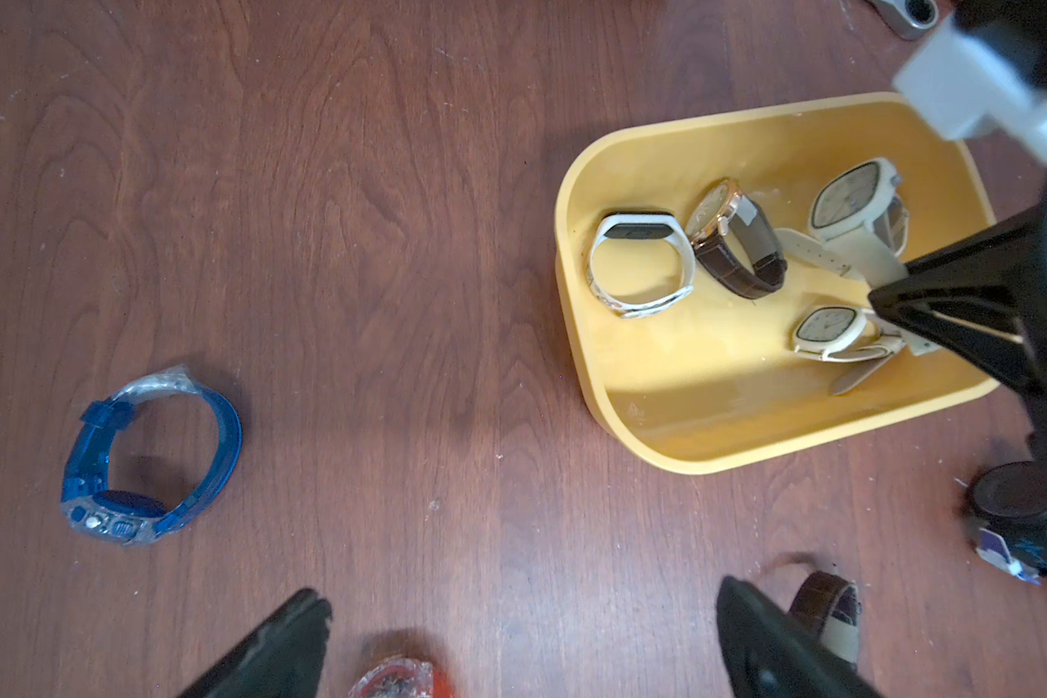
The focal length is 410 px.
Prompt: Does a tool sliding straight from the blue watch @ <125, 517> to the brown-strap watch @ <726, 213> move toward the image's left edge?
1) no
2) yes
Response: 1) no

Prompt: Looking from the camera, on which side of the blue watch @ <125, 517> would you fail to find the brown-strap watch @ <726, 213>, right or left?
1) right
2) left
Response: 2) left

